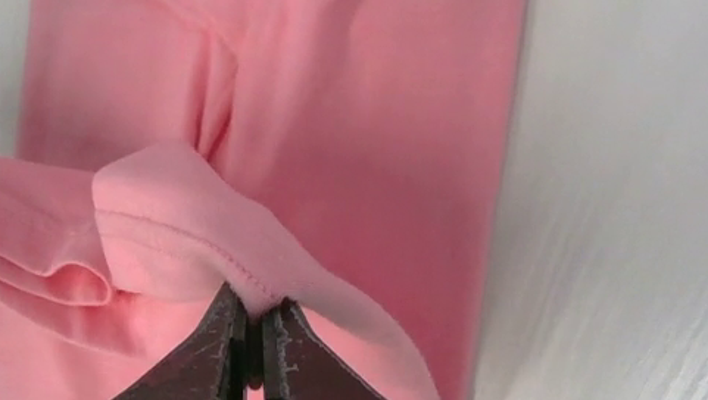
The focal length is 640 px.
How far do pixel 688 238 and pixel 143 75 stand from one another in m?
0.20

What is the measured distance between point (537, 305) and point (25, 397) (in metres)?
0.18

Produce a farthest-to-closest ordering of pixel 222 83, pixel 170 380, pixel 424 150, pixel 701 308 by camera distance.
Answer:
pixel 222 83, pixel 424 150, pixel 701 308, pixel 170 380

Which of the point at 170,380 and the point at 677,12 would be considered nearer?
the point at 170,380

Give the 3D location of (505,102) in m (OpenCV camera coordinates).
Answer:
(0.047, -0.031, 0.208)

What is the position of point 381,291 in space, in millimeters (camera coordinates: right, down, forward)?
(9, 32, 221)

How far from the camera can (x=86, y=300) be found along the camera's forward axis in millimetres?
192

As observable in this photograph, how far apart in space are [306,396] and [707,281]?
0.15m

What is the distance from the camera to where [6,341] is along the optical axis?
210 millimetres

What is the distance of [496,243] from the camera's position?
0.691 ft

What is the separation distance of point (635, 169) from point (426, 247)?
66mm

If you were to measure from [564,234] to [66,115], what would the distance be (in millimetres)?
207

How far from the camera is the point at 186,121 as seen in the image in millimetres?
247

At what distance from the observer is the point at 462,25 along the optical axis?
0.696 ft

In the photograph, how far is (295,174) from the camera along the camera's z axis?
232mm

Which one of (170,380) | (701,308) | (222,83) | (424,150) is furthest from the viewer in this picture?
(222,83)

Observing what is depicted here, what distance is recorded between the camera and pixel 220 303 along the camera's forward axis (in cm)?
12.0

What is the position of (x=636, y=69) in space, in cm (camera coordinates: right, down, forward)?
(8.2, -3.8, 19.7)

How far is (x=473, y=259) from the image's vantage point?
213 mm

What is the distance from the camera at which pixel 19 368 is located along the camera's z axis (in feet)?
0.71

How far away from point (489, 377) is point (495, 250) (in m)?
0.04

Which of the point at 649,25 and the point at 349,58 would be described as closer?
the point at 649,25
